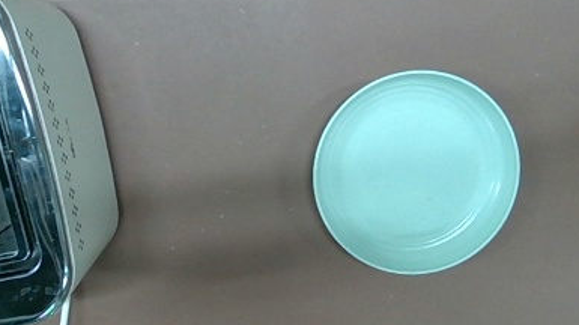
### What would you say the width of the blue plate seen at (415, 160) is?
19.9 centimetres.

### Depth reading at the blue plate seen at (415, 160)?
57.0 centimetres.

